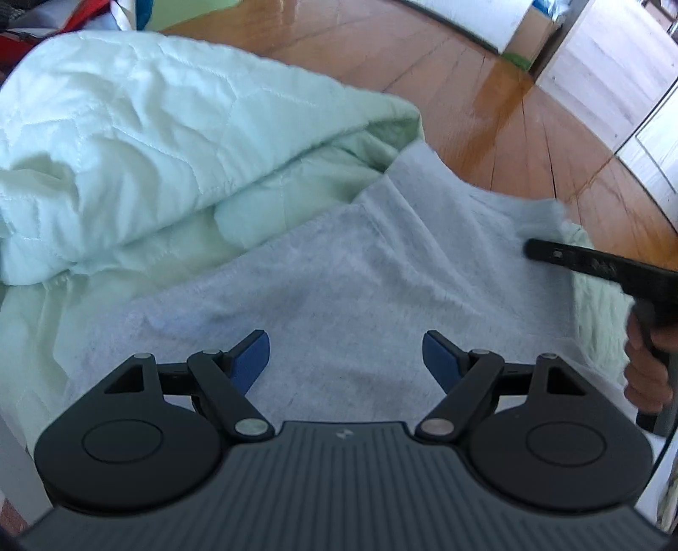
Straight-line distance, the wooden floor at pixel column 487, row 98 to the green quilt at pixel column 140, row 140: 25.8 inches.
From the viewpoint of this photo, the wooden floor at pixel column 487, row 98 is 21.6 inches away.
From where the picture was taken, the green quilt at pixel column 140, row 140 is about 5.7 inches away.
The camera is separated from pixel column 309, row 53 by 17.0 inches.
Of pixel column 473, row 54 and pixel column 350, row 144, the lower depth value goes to pixel column 350, row 144.
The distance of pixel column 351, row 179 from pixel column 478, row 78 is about 25.0 inches.
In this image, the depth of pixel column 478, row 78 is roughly 24.0 inches.
